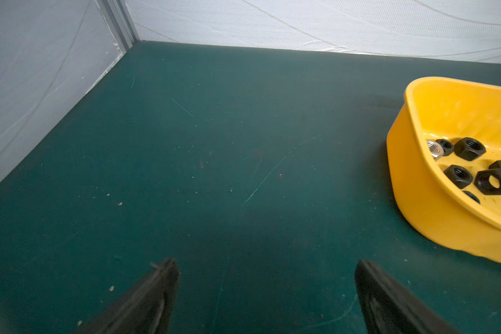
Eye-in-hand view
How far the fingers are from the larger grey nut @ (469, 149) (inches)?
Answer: Close to 10.3 inches.
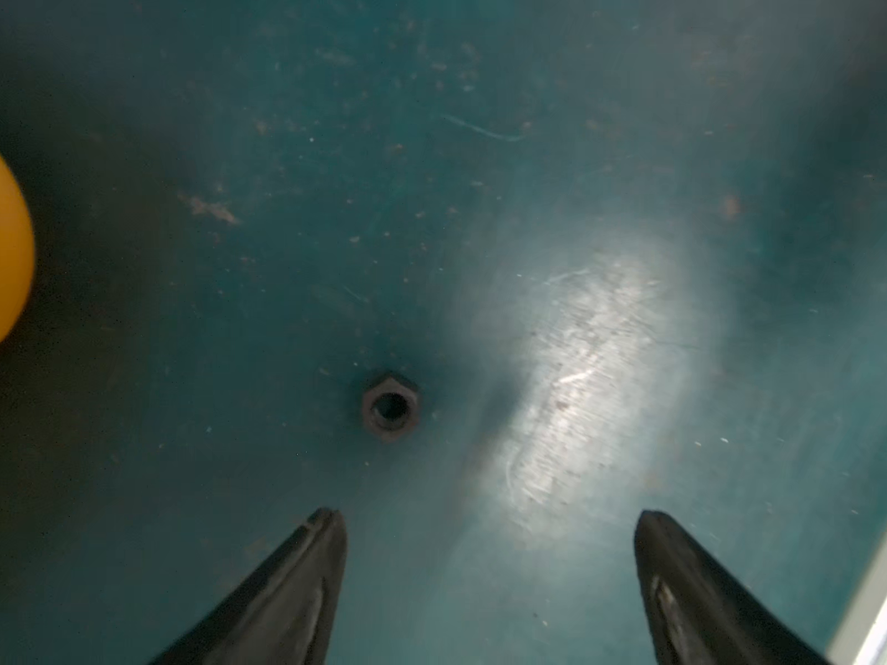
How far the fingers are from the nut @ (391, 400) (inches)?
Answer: Close to 2.0 inches.
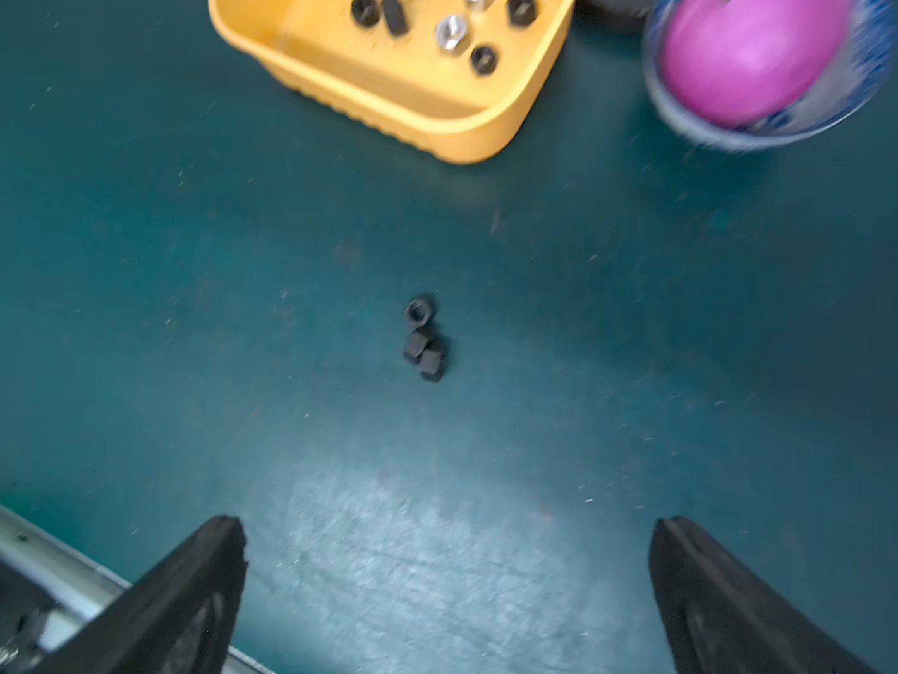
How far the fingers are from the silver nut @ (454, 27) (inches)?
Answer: Close to 13.3 inches.
